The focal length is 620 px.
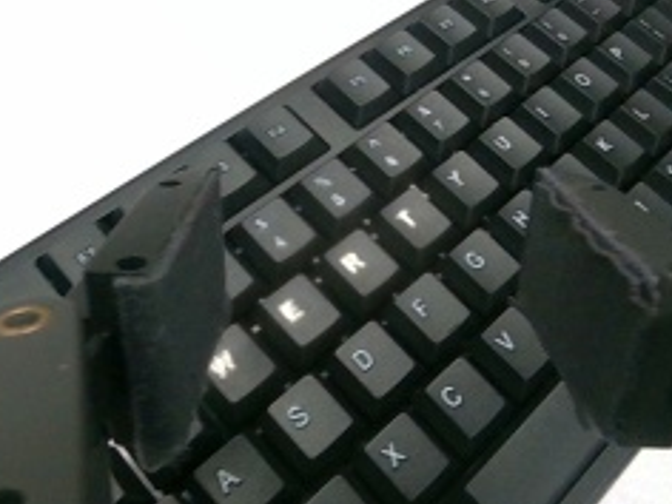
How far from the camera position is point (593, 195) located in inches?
3.88

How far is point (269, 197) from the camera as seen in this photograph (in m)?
0.153

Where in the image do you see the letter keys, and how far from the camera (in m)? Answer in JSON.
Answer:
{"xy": [357, 274], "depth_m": 0.143}

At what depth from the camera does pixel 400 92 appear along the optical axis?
6.96 inches

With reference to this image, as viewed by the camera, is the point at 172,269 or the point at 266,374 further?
the point at 266,374

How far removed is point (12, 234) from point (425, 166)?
10.9 centimetres

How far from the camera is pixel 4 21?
0.648 feet

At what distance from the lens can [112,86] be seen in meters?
0.189

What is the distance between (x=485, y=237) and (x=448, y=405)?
44 mm

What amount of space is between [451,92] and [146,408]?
0.130 meters

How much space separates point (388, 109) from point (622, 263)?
104mm

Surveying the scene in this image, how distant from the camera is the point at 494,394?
0.134 m

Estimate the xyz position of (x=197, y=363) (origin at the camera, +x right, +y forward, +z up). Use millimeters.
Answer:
(-21, 92, -17)

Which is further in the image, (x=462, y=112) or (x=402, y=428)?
(x=462, y=112)

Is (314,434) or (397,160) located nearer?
(314,434)

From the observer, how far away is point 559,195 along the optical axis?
0.101 m

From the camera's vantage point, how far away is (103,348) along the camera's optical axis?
0.253 ft

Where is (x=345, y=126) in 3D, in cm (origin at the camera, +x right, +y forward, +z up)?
(0.3, 16.8, 3.4)
